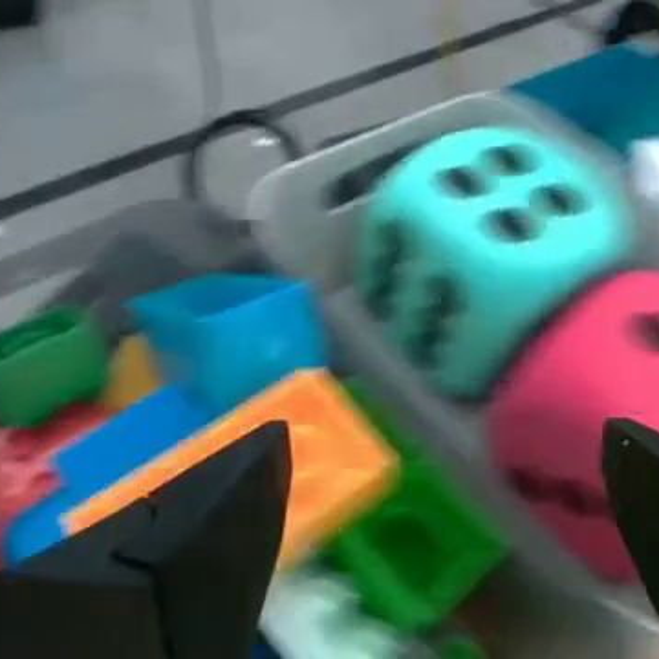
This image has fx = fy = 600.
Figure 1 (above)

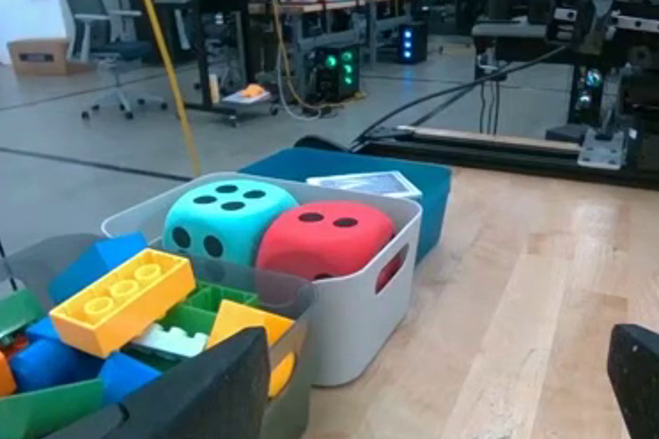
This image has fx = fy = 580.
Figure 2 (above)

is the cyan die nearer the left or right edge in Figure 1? right
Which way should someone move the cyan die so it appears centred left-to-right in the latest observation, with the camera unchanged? right
